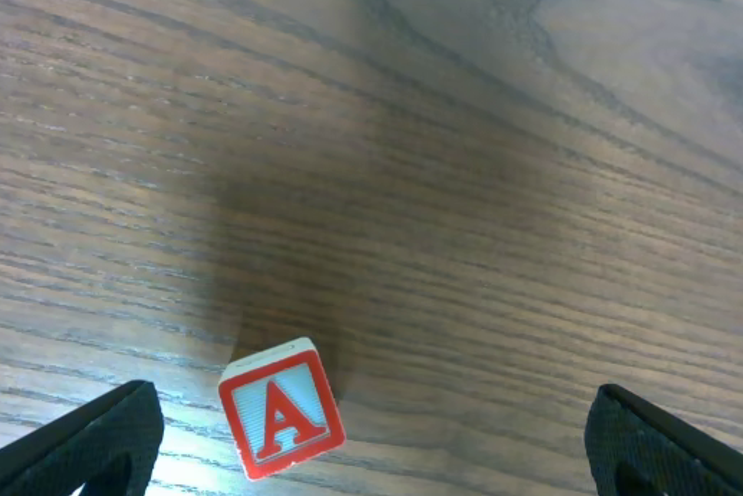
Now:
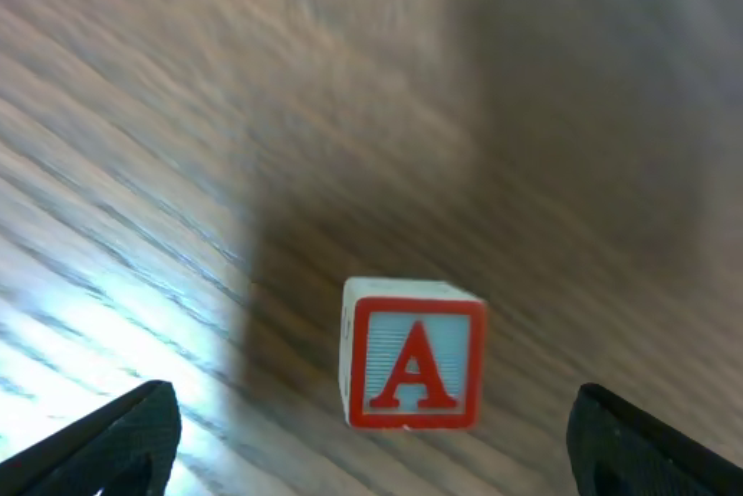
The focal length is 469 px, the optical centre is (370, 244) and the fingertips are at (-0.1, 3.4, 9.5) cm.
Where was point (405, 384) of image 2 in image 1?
[280, 431]
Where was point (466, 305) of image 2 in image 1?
[302, 356]
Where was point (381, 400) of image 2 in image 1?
[266, 450]
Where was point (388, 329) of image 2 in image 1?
[250, 397]
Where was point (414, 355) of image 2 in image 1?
[277, 407]
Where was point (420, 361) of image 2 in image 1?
[283, 410]
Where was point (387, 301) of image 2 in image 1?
[240, 377]
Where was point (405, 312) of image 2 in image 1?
[258, 379]
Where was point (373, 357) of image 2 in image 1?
[247, 421]
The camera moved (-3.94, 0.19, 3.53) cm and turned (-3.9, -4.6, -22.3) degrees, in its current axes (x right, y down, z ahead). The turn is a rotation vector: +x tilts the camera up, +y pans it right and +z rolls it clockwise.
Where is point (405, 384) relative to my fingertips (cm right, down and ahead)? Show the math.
Match in image 1: (280, 431)
Lens distortion: small
With the camera's turn undone = (280, 431) rotated by (3.9, 4.6, 22.3) degrees = (264, 354)
Shift in x = 264 - 405 = -141 px
Pixels from centre = 264 - 370 = -106 px
Depth = (focal length × move right - pixels from centre × move ahead) / shift = (469 × (-3.94) - (-106) × 3.53) / (-141) = (-1847.86 - (-374.18)) / (-141) = -1473.68 / (-141) = 10.5 cm
Right of the camera = (x - centre x) × depth / focal length = (405 - 370) × 10.5 / 469 = 0.8 cm
Down from the camera = (y - centre y) × depth / focal length = (384 - 244) × 10.5 / 469 = 3.1 cm
Offset = (right, down, depth) - fingertips = (0.8, 3.1, 10.5) - (-0.1, 3.4, 9.5) = (0.9, -0.3, 1.0) cm
If I closed now, would that point be between the fingertips? maybe
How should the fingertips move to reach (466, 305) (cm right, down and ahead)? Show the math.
Match in image 1: (302, 356)
Lens distortion: small
With the camera's turn undone = (302, 356) rotated by (3.9, 4.6, 22.3) degrees = (309, 296)
Shift in x = 309 - 466 = -157 px
Pixels from centre = 309 - 370 = -61 px
Depth = (focal length × move right - pixels from centre × move ahead) / shift = (469 × (-3.94) - (-61) × 3.53) / (-157) = (-1847.86 - (-215.33)) / (-157) = -1632.53 / (-157) = 10.4 cm
Right of the camera = (x - centre x) × depth / focal length = (466 - 370) × 10.4 / 469 = 2.1 cm
Down from the camera = (y - centre y) × depth / focal length = (305 - 244) × 10.4 / 469 = 1.4 cm
Offset = (right, down, depth) - fingertips = (2.1, 1.4, 10.4) - (-0.1, 3.4, 9.5) = (2.2, -2.0, 0.9) cm
If I closed now, would that point be between the fingertips? no
